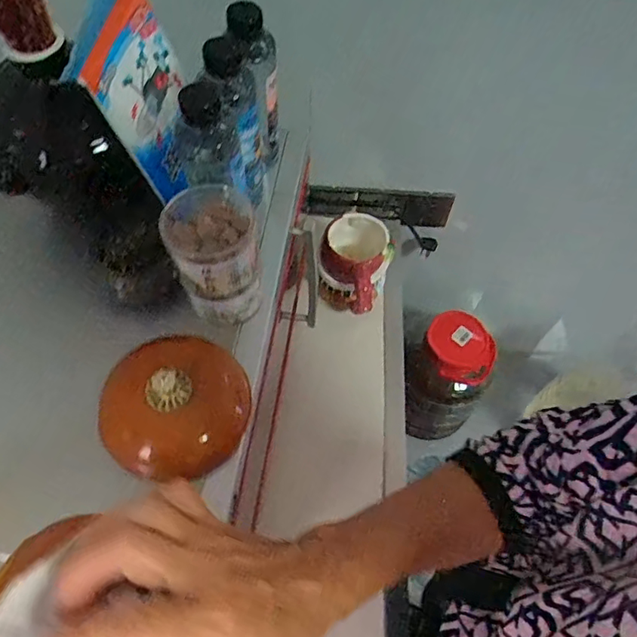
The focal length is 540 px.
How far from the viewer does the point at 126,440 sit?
43.3 centimetres

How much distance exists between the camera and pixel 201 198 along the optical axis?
0.449 metres

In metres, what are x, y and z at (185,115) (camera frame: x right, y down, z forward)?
(-0.107, -0.163, 0.436)

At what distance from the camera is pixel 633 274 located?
124.5cm

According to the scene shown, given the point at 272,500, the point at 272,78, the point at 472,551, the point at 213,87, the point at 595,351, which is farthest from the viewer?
the point at 595,351

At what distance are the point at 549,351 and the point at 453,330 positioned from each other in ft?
1.705

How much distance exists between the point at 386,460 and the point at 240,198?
0.665 m

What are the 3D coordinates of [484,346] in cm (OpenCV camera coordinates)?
(32.8, 5.5, 107.3)

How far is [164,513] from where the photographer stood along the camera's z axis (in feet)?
0.879

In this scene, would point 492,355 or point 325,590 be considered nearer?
point 325,590

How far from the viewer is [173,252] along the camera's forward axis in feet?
1.407

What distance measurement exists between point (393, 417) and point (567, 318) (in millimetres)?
657

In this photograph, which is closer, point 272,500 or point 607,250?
point 272,500

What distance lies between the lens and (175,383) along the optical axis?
0.433m

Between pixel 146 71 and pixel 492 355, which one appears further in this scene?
pixel 492 355

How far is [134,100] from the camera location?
0.463m

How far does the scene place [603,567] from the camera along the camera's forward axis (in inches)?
11.59

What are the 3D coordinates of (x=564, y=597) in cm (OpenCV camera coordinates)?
(13.1, 14.8, 28.7)

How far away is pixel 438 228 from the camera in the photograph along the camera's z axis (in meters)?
1.034

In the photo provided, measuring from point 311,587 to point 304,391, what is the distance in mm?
671

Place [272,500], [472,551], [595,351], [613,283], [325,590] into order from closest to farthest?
1. [325,590]
2. [472,551]
3. [272,500]
4. [613,283]
5. [595,351]

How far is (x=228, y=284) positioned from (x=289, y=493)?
628 millimetres

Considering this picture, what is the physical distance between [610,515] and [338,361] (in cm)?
65.3
